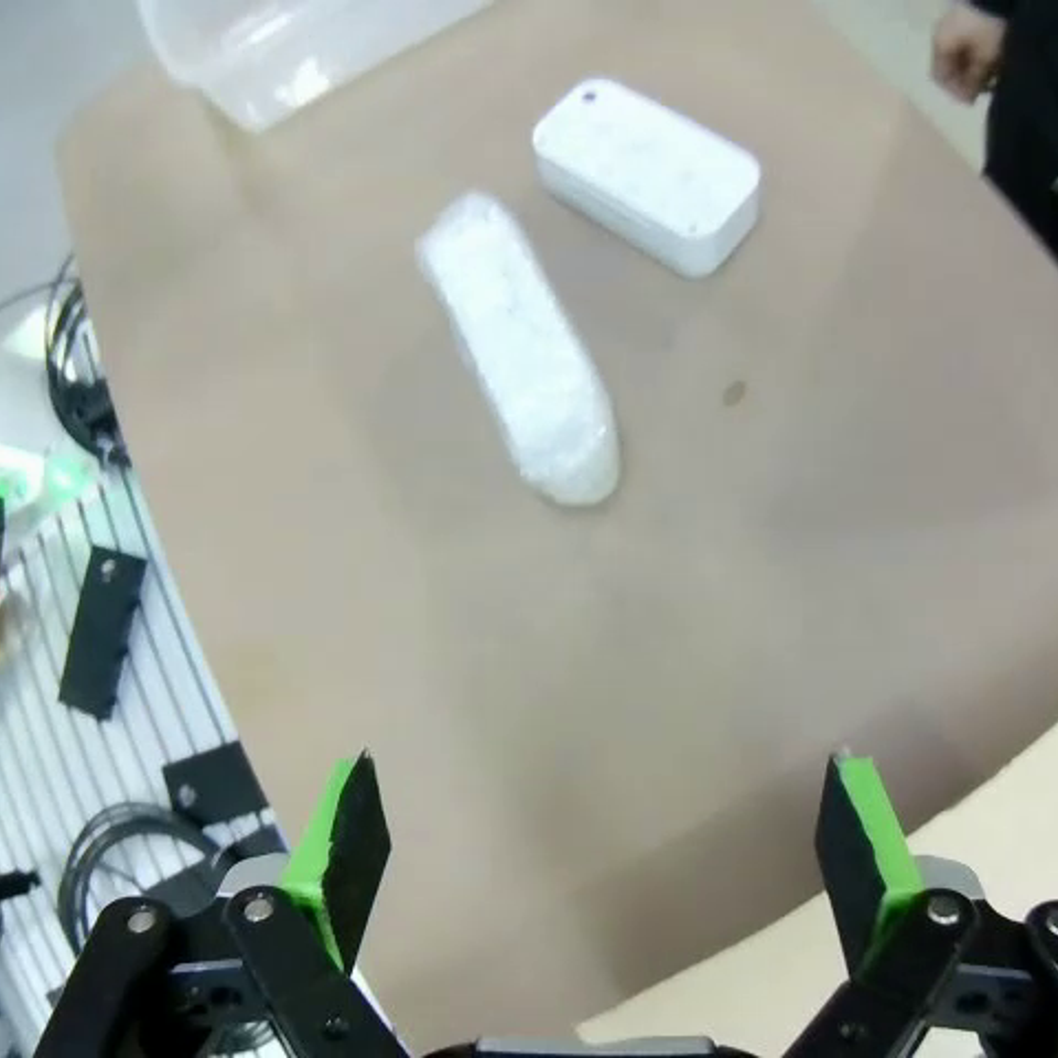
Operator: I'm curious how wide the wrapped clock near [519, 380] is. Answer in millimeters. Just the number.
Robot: 53
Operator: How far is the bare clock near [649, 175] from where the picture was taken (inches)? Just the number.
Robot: 16.7
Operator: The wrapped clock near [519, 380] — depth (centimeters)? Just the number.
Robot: 37.9
